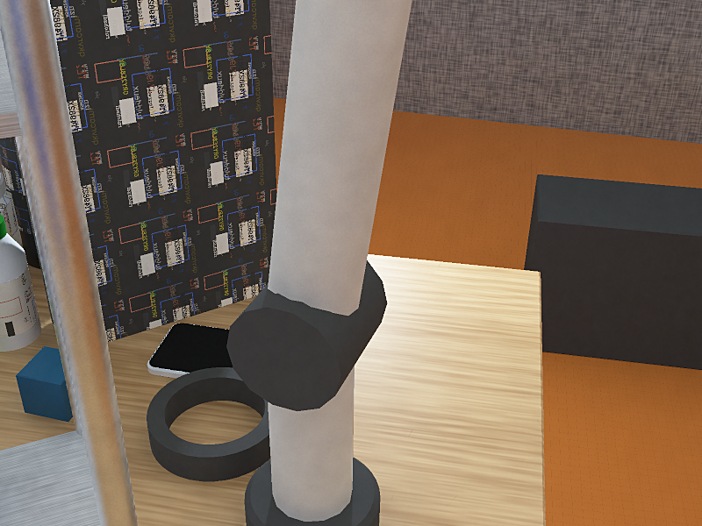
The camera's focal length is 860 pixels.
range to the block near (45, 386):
0.66 meters
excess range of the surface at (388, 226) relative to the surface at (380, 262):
1.45 meters
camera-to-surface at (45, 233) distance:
0.38 meters
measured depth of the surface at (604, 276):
1.74 meters
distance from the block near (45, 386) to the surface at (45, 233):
0.32 meters
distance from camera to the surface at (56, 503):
0.59 meters
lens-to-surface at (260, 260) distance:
0.81 meters
